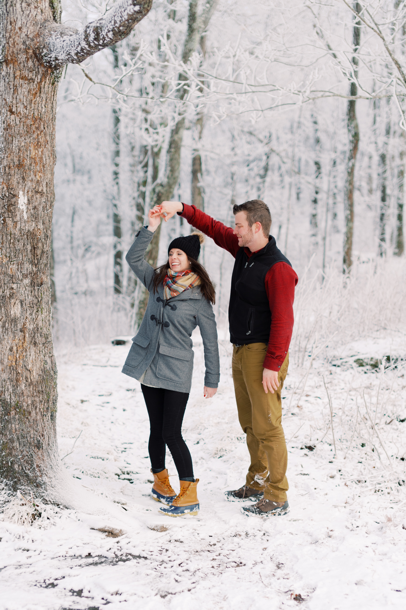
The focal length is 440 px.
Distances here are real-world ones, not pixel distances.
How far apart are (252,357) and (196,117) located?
9.29 m

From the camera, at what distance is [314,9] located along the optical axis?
814 centimetres

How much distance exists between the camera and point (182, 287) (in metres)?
2.86

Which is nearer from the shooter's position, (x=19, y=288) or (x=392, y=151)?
(x=19, y=288)

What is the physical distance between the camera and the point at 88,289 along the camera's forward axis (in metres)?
18.1

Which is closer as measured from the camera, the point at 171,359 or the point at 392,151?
the point at 171,359

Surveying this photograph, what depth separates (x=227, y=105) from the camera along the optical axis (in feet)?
17.0

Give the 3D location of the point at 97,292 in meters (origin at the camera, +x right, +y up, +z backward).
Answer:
(-4.76, 0.56, -19.91)

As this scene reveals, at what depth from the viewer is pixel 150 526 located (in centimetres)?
261

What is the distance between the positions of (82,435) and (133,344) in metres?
1.70

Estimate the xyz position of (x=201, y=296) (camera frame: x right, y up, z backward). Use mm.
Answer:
(-10, 55, -2920)

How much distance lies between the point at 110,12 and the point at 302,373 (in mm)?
4291

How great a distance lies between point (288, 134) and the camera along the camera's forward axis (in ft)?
59.9

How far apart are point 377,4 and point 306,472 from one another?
13.8 feet

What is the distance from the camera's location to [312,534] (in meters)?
2.55

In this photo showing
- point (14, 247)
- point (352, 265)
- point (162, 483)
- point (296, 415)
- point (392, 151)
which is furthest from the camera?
point (392, 151)

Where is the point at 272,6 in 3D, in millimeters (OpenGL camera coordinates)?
(775, 3311, -4891)

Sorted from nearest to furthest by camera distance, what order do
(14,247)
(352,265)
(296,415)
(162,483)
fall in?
1. (14,247)
2. (162,483)
3. (296,415)
4. (352,265)

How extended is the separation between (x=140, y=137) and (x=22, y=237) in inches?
395

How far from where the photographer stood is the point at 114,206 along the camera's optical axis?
47.4ft

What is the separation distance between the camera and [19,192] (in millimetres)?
2428

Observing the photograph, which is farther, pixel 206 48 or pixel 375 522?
pixel 206 48

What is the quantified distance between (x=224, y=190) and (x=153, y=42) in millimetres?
8514
